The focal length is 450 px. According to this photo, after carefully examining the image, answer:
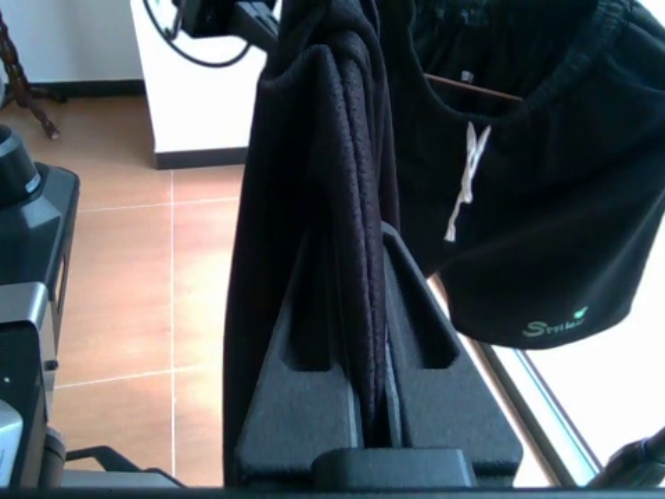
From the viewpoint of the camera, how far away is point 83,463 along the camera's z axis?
0.865 meters

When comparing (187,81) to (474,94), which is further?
(187,81)

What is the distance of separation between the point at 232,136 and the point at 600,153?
5.356 ft

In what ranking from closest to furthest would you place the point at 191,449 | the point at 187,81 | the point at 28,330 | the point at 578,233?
the point at 28,330, the point at 578,233, the point at 191,449, the point at 187,81

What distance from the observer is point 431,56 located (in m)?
0.515

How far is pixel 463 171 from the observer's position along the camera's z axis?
1.705 ft

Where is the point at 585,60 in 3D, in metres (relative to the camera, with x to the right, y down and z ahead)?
(0.252, -0.189, 0.450)

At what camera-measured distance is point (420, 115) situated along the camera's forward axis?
493 mm

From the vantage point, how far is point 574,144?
49.2cm

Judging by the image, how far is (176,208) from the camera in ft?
5.558

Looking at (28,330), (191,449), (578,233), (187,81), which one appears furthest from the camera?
(187,81)

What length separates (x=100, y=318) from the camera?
131.6cm

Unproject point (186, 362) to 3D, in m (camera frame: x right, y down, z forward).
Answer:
(-0.407, 0.315, 1.225)

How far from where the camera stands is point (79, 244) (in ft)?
5.031

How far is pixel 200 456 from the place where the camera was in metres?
1.049

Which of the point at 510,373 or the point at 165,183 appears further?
the point at 165,183

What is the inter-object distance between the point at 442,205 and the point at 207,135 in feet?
5.016

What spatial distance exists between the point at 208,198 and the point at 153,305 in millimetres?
542

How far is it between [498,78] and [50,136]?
7.087 feet

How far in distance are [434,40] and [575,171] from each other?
0.711 ft

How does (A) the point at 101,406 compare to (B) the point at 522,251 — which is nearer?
(B) the point at 522,251

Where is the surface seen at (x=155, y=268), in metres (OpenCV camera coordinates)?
(-0.592, 0.063, 1.470)

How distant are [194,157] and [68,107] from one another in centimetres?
91.2
